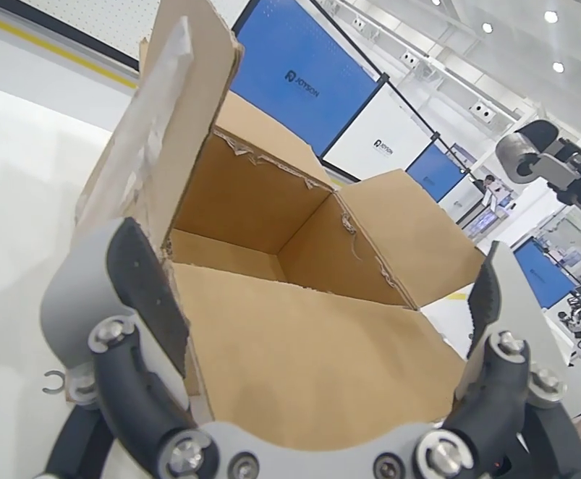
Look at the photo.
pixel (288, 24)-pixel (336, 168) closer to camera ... pixel (288, 24)
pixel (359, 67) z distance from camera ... 3.0 m
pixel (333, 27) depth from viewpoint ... 2.6 m
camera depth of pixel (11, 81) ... 1.5 m
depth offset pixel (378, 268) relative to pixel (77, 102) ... -1.3 m
